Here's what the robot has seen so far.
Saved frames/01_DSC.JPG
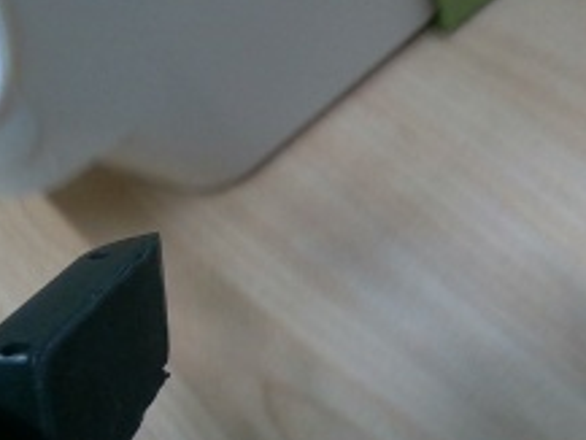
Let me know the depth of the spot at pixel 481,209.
About 5.7 inches
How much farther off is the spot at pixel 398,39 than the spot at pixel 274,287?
About 1.4 inches
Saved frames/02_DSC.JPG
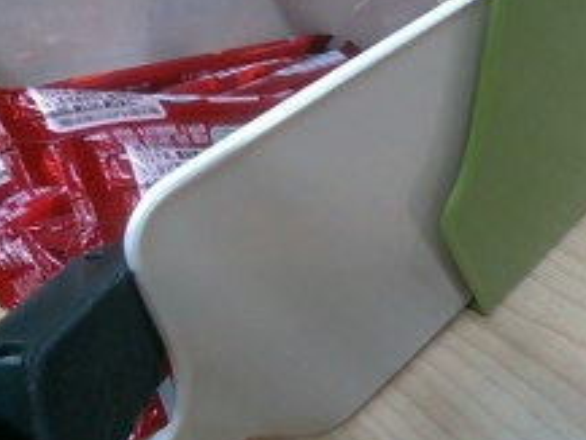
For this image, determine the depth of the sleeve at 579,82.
About 5.8 inches
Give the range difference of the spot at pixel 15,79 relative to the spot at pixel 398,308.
About 1.5 inches
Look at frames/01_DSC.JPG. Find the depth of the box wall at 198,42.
About 4.7 inches
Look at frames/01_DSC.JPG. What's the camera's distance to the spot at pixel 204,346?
About 5.1 inches
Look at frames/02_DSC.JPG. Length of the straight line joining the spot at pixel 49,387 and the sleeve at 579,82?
About 5.5 inches
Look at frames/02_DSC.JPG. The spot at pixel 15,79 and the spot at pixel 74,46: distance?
About 0.8 inches
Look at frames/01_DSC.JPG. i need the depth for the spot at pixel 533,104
About 6.5 inches
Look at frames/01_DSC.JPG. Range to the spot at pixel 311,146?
About 6.4 inches
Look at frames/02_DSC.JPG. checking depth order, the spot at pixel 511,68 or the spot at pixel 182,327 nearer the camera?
The spot at pixel 182,327
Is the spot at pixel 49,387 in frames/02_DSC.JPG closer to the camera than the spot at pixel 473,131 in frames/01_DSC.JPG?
Yes
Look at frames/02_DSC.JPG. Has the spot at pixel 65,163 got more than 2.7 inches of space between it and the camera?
Yes
